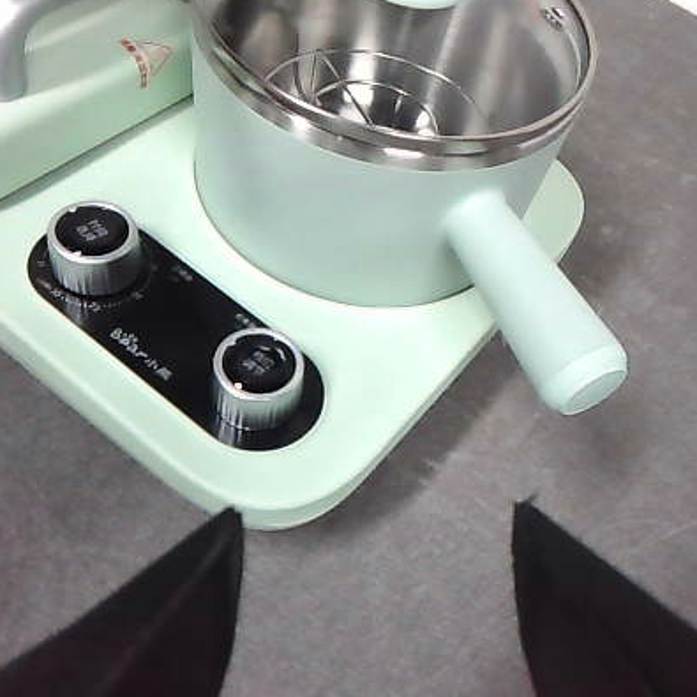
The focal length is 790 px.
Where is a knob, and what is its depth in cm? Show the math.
Pixel: (258, 366)
Endpoints: (258, 329), (258, 429)
Size in pixels = 429 - 329 = 100 px
Actual size ≈ 3.7 cm
Depth = focal length × actual size / size in pixels = 790 × 3.7 / 100 = 29.2 cm
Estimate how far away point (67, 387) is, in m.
0.297
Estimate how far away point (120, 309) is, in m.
0.310
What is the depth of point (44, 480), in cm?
32.3
